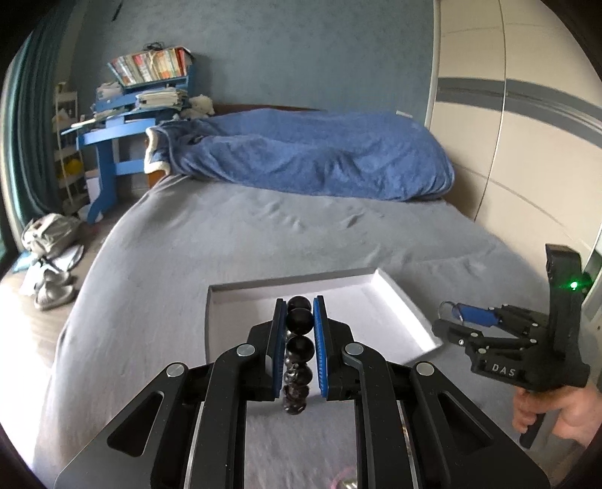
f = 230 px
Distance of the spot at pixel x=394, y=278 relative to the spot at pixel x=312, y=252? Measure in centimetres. 17.9 cm
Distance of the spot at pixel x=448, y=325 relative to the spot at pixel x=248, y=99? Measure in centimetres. 167.4 cm
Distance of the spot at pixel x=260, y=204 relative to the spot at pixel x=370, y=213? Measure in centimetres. 35.5 cm
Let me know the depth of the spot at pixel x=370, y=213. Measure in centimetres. 73.5 cm
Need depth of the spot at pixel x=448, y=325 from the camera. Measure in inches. 6.9 in
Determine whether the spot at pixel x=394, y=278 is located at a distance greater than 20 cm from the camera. Yes
